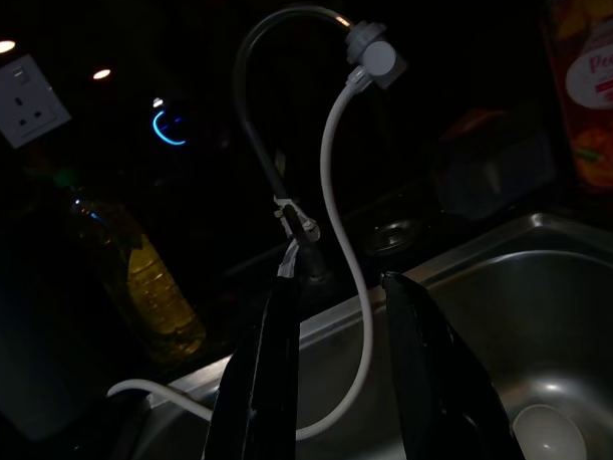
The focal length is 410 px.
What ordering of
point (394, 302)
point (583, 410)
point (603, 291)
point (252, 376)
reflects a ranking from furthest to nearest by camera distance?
1. point (583, 410)
2. point (603, 291)
3. point (394, 302)
4. point (252, 376)

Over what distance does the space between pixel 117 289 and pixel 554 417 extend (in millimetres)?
488

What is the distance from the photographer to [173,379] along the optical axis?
468mm

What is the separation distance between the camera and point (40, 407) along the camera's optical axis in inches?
17.15

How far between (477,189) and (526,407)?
24.8 centimetres

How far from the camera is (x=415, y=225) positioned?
1.641 feet

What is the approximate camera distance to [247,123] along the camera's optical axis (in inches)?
17.36

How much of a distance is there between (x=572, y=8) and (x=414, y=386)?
0.400 meters

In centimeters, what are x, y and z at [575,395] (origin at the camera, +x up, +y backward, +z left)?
(-17.5, -42.7, -28.5)

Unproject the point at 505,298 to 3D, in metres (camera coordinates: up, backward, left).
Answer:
(-0.075, -0.441, -0.217)

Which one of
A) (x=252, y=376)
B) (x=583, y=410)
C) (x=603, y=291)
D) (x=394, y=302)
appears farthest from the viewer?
(x=583, y=410)

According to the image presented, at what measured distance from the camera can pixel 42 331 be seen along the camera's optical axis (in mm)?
436

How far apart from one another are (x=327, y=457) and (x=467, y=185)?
352 millimetres

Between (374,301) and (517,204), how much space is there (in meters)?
0.200

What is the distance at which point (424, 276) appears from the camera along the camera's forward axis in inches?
17.64

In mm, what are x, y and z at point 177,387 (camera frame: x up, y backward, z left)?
(-178, -462, 147)

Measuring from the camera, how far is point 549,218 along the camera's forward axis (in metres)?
0.432

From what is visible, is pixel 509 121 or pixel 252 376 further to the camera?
pixel 509 121

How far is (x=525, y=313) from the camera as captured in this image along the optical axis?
43.9 cm

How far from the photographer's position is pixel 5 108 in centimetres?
47.1

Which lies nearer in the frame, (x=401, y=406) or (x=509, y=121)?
(x=401, y=406)

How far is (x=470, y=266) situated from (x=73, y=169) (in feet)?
1.445
